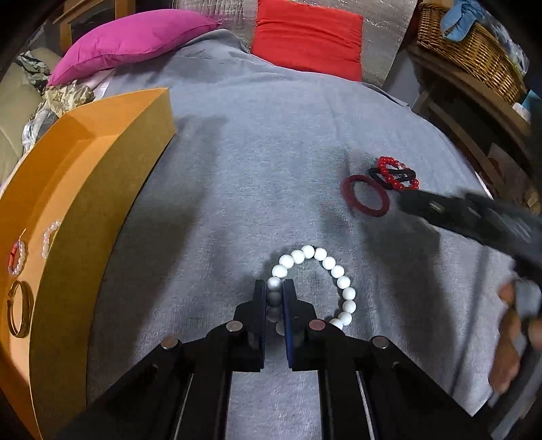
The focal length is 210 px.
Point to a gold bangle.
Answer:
(20,312)

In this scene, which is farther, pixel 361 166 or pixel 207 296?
pixel 361 166

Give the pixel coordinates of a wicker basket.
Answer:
(470, 47)

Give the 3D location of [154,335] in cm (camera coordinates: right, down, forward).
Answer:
(-7.6, 6.8, 10.9)

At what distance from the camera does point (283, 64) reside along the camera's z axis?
1.639 feet

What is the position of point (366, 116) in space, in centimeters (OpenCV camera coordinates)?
(17.1, -20.8, 30.3)

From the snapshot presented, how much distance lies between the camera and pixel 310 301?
0.134m

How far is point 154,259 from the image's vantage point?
0.137 m

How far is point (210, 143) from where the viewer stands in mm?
206

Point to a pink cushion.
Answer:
[132, 40]

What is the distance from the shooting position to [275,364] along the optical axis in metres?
0.111

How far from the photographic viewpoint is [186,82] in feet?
1.069

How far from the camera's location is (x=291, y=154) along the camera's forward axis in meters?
0.206

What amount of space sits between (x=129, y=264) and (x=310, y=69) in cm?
70.5

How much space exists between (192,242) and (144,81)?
435 millimetres

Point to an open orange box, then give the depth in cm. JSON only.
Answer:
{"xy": [101, 162], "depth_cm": 10.3}

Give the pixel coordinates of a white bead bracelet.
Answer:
(334, 267)

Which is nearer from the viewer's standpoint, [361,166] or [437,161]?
[361,166]

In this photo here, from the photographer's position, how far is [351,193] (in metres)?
0.186

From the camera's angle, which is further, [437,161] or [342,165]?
[437,161]

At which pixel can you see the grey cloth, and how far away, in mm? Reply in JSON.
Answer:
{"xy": [271, 152], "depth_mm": 205}

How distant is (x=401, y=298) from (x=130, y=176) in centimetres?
24.8

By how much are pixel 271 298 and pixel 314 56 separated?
2.431 feet
